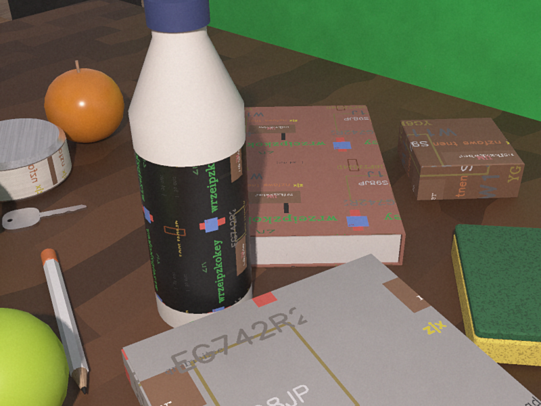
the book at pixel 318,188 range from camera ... 18 inches
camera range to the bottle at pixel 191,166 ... 12 inches
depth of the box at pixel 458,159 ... 19 inches
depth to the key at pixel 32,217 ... 19 inches
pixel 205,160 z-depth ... 12 inches
